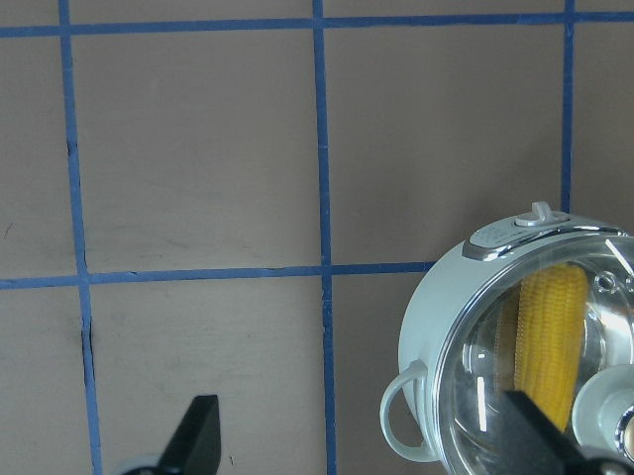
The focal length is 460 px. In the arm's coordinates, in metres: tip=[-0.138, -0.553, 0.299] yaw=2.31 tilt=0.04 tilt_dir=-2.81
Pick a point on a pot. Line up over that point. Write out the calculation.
Pot: at (436, 317)
Spot straight below the gripper: (328, 275)
Error right in the image ≈ 0.079 m
Error up in the image ≈ -0.017 m
Image right, in the arm's axes = (cos(yaw), sin(yaw)) = (cos(2.31), sin(2.31)) = (-0.674, 0.739)
Image up, in the arm's axes = (-sin(yaw), cos(yaw)) = (-0.739, -0.674)
Move = error right · image right + error up · image up = 0.079 · (-0.674, 0.739) + (-0.017) · (-0.739, -0.674) = (-0.041, 0.070) m
New position = tip + move = (-0.138, -0.553) + (-0.041, 0.070) = (-0.179, -0.483) m
Distance to move = √((-0.041)² + 0.070²) = 0.081 m
Lined up before moving (within 0.02 m)? 0.081 ≥ 0.02, so no
